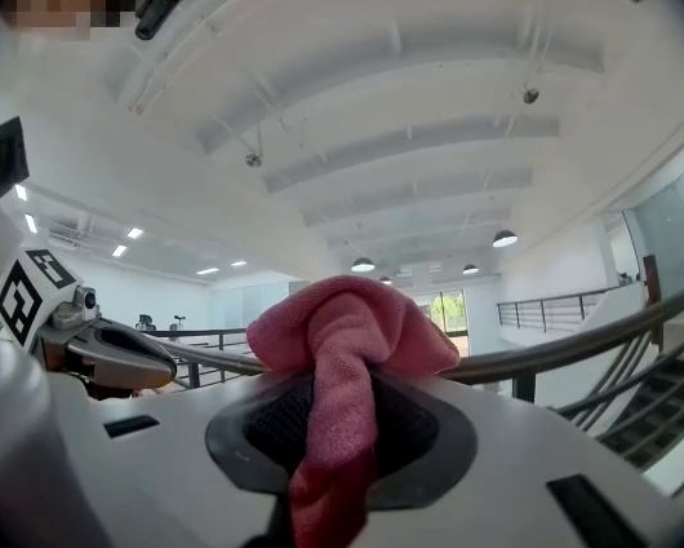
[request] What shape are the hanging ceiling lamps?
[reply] The hanging lamps are dome-shaped.
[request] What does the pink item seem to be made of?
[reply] It seems to be made of soft terry fabric.
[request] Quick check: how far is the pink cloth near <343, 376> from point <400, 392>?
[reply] roughly 0.027 meters
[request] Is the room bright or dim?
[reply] The room is brightly lit.
